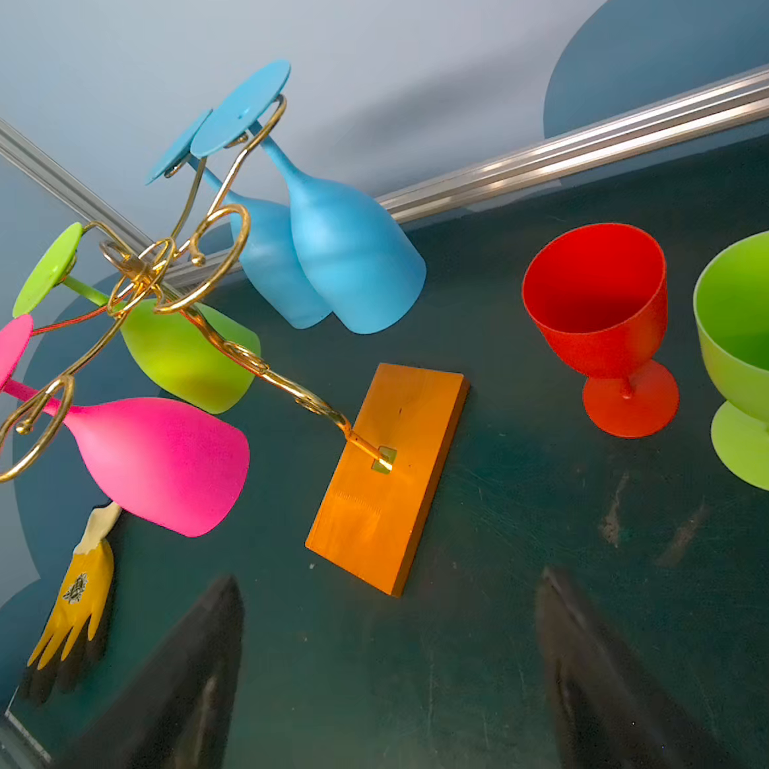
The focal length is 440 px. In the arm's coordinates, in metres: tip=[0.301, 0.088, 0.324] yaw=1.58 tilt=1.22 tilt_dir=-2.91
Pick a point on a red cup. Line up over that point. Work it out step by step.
Red cup: at (594, 283)
Going straight down, the gripper lands at: (619, 700)
Offset right in the picture ≈ 0.073 m (measured parallel to the ground, though from here the point appears left of the landing spot)
Offset up in the picture ≈ 0.225 m
Picture right, in the arm's axes = (cos(yaw), sin(yaw)) = (cos(1.58), sin(1.58)) = (-0.009, 1.000)
Picture up, in the arm's axes = (-sin(yaw), cos(yaw)) = (-1.000, -0.009)
Move = offset right * picture right + offset up * picture up = 0.073 * (-0.009, 1.000) + 0.225 * (-1.000, -0.009) = (-0.226, 0.071) m
New position = tip + move = (0.301, 0.088) + (-0.226, 0.071) = (0.075, 0.159) m
Length of the move = sqrt((-0.226)^2 + 0.071^2) = 0.237 m
Lined up before moving (within 0.02 m)? 0.237 >= 0.02, so no
